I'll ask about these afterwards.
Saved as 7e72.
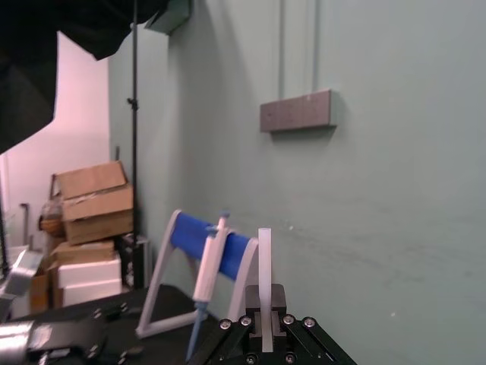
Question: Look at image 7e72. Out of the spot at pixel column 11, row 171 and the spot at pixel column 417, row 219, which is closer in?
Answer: the spot at pixel column 417, row 219

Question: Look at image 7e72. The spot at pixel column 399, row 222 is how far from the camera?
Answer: 651 mm

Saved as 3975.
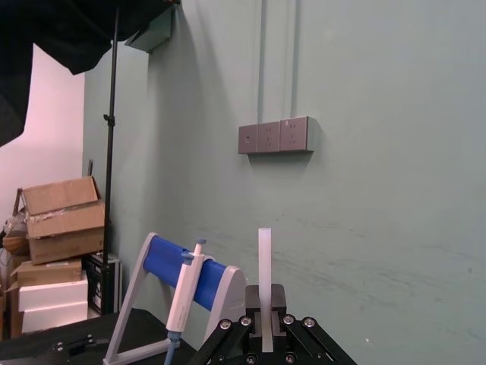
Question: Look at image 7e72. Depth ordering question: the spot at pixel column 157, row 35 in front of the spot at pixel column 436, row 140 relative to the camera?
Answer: no

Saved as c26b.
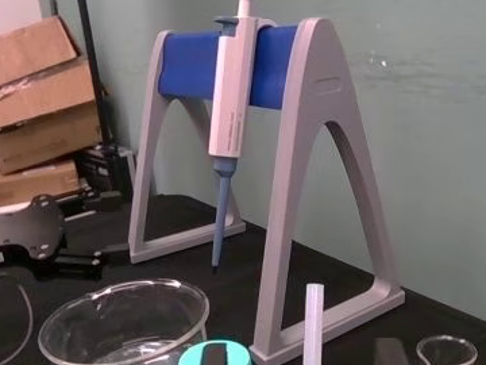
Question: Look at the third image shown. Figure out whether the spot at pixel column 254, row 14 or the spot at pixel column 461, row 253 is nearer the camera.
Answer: the spot at pixel column 461, row 253

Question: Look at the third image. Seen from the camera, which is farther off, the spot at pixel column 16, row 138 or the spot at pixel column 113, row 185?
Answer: the spot at pixel column 16, row 138

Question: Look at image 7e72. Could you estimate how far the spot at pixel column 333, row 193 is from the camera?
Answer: 779 mm

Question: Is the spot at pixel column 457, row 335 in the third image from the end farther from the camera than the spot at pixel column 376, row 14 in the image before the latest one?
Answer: no

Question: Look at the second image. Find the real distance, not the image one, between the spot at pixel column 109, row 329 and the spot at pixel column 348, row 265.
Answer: 618 mm

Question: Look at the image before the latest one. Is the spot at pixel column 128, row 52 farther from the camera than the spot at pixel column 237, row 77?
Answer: yes

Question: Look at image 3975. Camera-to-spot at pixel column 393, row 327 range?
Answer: 628 mm

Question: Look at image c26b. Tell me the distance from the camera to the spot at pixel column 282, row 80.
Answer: 439 mm

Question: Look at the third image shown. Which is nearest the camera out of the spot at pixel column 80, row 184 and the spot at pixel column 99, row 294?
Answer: the spot at pixel column 99, row 294

